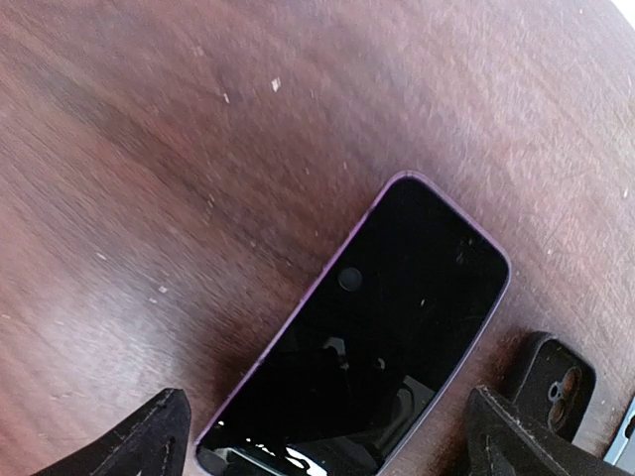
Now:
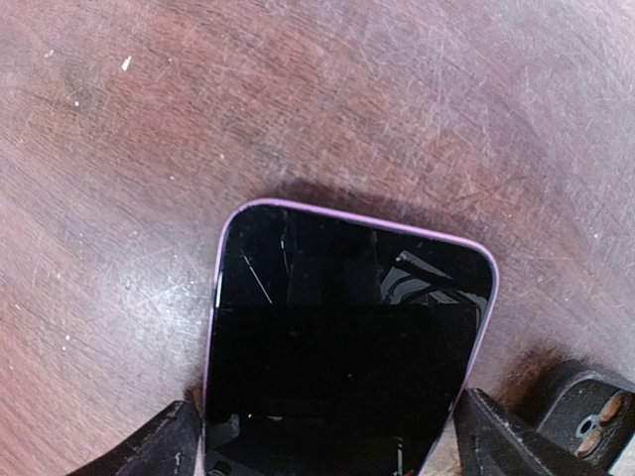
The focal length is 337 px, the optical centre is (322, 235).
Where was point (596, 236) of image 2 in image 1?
[549, 252]
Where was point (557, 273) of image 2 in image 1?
[527, 271]
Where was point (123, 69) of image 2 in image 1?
[272, 87]
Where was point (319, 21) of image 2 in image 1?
[406, 98]
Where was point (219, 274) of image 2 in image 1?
moved
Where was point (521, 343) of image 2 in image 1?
[508, 316]
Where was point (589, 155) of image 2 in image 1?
[545, 202]
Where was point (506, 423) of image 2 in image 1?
on the gripper
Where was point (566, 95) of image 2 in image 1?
[532, 165]
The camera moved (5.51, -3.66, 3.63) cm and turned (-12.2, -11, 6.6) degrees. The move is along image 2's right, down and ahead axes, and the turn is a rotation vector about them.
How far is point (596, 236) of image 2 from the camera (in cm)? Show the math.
Same point in image 1: (549, 252)
Lens distortion: too large to triangulate
Depth ≈ 8.7 cm
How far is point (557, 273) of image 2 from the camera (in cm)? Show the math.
Same point in image 1: (527, 271)
Lens distortion: too large to triangulate
Depth ≈ 8.9 cm
